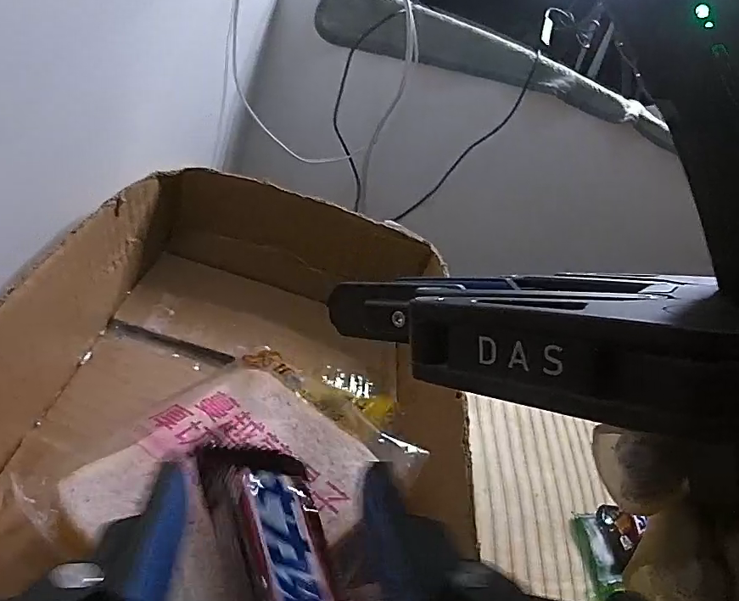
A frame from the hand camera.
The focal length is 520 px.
The distance between the camera and the surface at (612,578) comes out to 222 millimetres.
In camera coordinates, the chocolate bar at (293,567) has a depth of 122 millimetres.
The surface at (529,558) lies at roughly 222 millimetres from the camera.
In this image, the depth of the surface at (305,500) is roughly 140 millimetres.
The surface at (627,361) appears at a camera distance of 83 millimetres.
The surface at (225,253) sits deeper in the scene than the surface at (323,392), by 107 millimetres.
